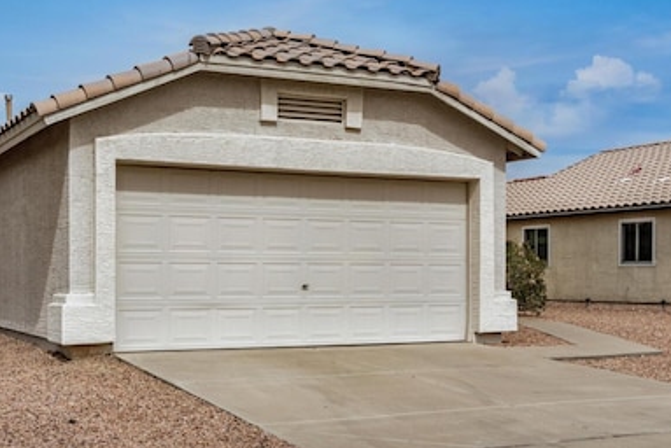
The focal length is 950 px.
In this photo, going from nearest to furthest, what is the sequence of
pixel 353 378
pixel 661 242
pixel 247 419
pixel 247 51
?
pixel 247 419, pixel 353 378, pixel 247 51, pixel 661 242

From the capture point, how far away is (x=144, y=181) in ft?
41.3

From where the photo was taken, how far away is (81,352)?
39.1ft

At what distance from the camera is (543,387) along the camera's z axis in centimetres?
1078

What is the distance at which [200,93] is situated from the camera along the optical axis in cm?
1285

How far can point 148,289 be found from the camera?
12.5m

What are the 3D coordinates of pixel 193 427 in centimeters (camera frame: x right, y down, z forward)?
(-125, 180, 824)

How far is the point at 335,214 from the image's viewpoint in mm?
13898

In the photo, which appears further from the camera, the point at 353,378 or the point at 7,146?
the point at 7,146

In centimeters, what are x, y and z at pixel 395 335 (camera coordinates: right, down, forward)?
(89, 167, 1425)

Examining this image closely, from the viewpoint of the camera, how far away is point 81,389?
994cm

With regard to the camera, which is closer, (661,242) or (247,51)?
(247,51)

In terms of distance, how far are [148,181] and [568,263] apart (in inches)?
685

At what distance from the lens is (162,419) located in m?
8.58

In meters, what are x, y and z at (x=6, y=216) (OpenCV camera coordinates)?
(-5.54, -0.14, 15.71)

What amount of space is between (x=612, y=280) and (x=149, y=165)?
16842 millimetres

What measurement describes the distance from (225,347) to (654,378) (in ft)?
18.3

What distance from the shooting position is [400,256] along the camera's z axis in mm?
14379

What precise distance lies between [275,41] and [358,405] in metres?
6.85

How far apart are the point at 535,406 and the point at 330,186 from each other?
5.26 meters

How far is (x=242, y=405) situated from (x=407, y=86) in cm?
628

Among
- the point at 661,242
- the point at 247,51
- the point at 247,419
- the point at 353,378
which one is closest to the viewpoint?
the point at 247,419

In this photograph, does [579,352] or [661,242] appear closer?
[579,352]
